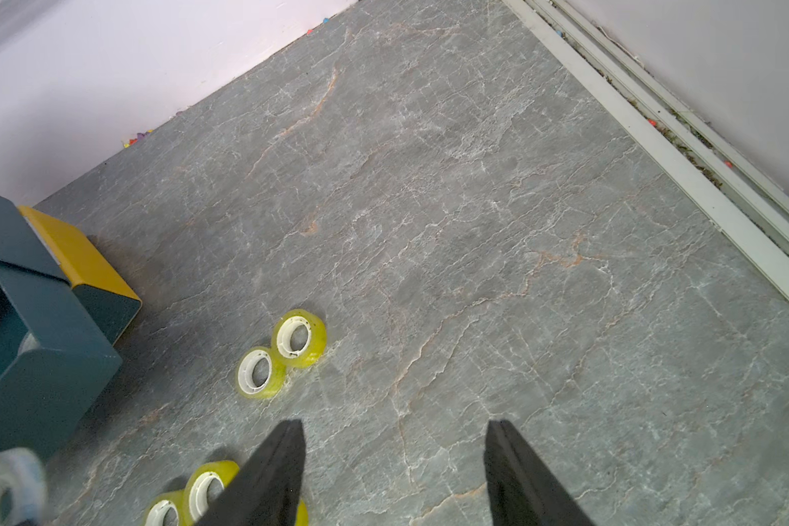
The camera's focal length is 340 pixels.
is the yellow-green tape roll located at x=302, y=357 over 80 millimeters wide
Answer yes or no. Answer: no
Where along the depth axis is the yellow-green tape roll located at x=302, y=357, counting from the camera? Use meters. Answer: around 0.302 meters
